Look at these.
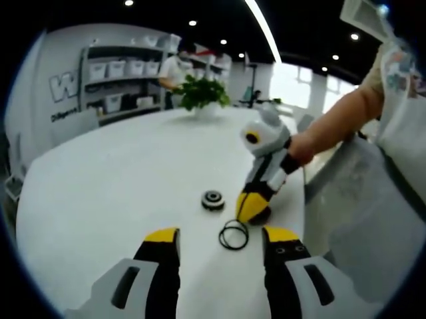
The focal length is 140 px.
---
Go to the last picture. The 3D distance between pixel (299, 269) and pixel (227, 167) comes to 0.34 metres.
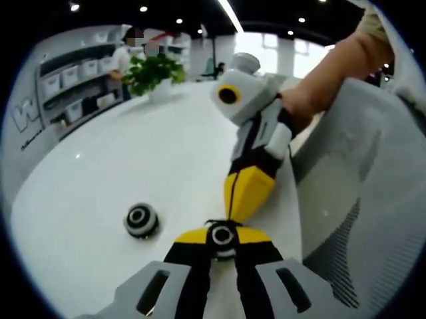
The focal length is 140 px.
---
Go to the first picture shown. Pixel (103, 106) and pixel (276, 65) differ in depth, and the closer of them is pixel (103, 106).
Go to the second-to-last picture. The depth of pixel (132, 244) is 0.16 metres.
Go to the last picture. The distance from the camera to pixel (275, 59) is 3.37 metres.
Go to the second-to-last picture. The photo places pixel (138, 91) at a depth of 2.08 metres.
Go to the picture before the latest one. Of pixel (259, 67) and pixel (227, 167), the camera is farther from pixel (259, 67).
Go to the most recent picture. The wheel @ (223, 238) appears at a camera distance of 0.11 metres.
